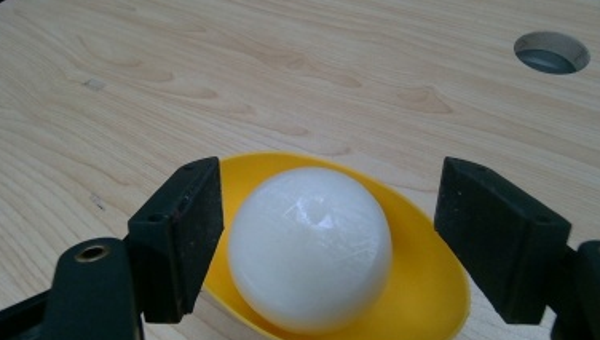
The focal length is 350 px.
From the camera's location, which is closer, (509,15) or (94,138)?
(94,138)

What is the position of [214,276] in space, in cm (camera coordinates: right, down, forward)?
(-3.5, 4.3, 14.1)

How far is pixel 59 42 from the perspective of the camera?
34.4cm

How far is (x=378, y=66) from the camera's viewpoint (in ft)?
0.89

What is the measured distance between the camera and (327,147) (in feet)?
0.77

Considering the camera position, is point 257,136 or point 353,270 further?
point 257,136

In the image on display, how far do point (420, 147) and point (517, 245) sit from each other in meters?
0.16

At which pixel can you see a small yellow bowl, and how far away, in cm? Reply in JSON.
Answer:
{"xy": [433, 296], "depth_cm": 13.3}

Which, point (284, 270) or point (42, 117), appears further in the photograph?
point (42, 117)

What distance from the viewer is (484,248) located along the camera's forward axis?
0.272 ft

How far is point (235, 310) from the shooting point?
129 mm

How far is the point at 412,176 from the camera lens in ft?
0.70

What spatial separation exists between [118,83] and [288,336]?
263 millimetres

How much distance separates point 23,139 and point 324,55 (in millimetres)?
251

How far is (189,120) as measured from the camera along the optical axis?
26.2cm

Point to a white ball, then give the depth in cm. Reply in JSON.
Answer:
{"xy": [308, 246], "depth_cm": 12.8}

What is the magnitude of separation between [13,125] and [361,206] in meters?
0.30

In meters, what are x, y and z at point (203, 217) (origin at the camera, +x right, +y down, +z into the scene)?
(-0.024, 0.012, 0.088)

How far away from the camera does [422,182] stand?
0.691 ft
